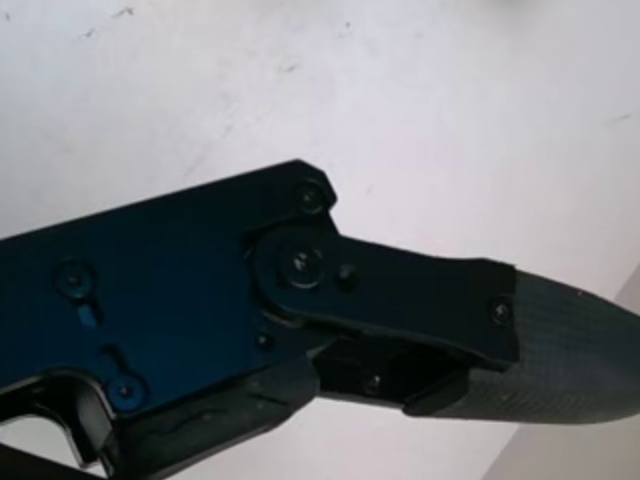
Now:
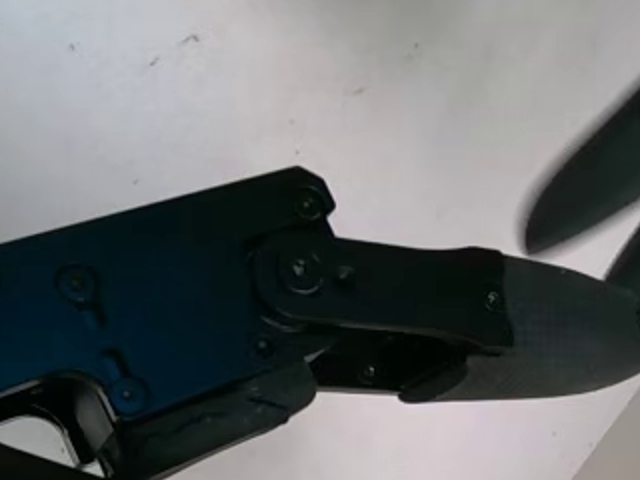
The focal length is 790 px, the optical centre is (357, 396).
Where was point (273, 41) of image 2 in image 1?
[206, 16]
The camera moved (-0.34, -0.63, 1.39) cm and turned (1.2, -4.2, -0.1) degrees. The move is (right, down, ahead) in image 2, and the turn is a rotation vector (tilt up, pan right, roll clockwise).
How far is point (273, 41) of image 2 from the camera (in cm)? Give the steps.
Same point in image 1: (206, 16)
Lens distortion: small
With the camera's turn undone = (206, 16) rotated by (-1.2, 4.2, 0.1) degrees = (267, 40)
Disparity in x = 267 − 273 = -6 px, too small to triangulate
Depth by eye ≈ 26.8 cm
